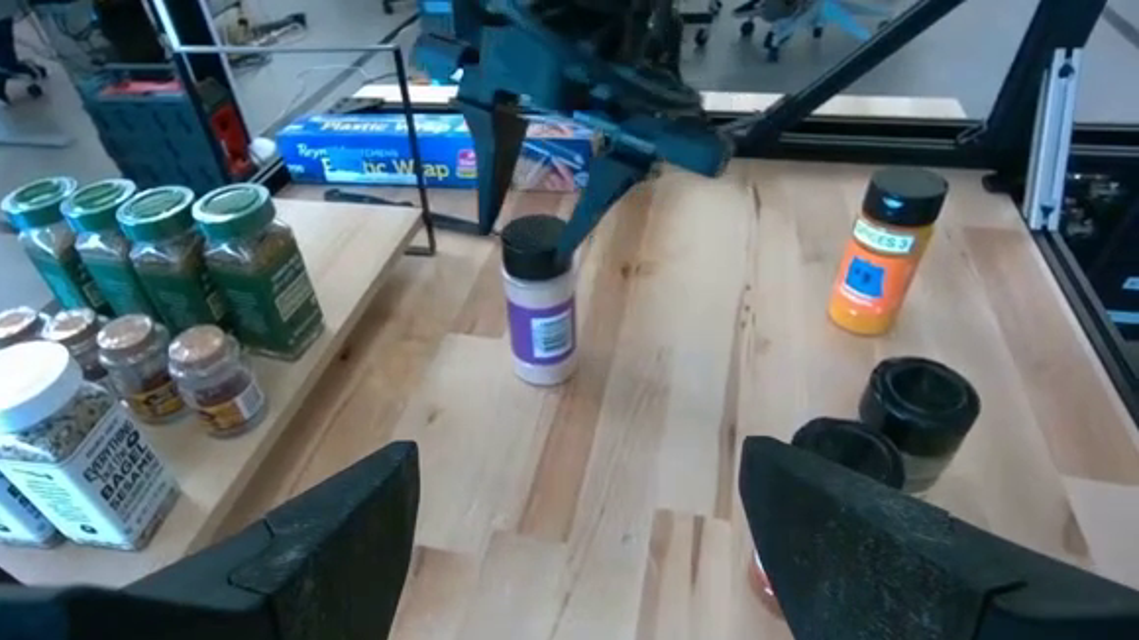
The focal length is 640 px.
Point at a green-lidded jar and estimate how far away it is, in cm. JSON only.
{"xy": [256, 264], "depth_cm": 37.1}
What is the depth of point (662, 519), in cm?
36.6
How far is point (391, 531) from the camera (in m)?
0.091
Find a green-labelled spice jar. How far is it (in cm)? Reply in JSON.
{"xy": [154, 214], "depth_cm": 36.4}
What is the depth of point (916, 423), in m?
0.274
